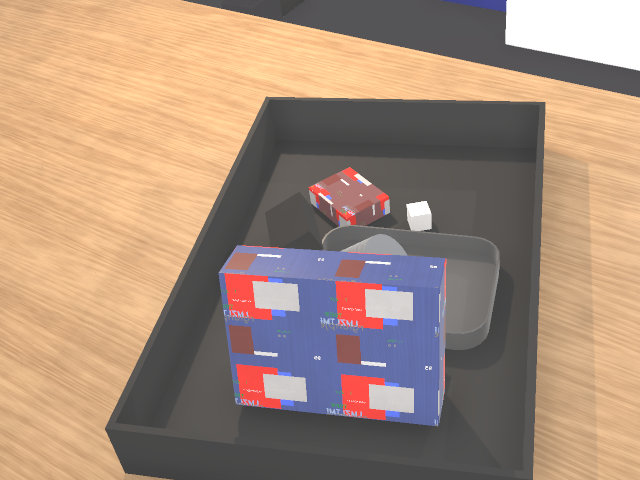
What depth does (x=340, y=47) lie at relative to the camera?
1493 millimetres

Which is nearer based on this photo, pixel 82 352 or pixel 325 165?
pixel 82 352

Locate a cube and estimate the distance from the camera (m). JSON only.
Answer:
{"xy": [419, 216], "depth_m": 1.075}

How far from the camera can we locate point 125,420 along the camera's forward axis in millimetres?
837

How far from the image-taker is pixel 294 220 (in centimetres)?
105.4

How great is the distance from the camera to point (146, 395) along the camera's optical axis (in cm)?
88.2

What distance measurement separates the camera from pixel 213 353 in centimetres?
96.8

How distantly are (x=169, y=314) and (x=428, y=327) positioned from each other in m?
0.301

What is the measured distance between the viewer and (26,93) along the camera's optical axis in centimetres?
149.3

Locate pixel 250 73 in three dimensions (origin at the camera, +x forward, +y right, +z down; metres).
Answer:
(1.458, -0.120, -0.288)

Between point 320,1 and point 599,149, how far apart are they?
2.157 metres

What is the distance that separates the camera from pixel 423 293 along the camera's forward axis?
774 mm

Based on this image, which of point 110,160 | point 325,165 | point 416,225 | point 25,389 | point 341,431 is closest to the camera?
point 341,431

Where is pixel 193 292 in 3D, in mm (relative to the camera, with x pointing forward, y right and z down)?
(993, -149, 62)

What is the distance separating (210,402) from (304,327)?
0.165 metres

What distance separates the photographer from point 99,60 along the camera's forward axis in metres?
1.558

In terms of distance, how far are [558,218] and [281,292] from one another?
445mm

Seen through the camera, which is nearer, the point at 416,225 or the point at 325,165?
the point at 416,225
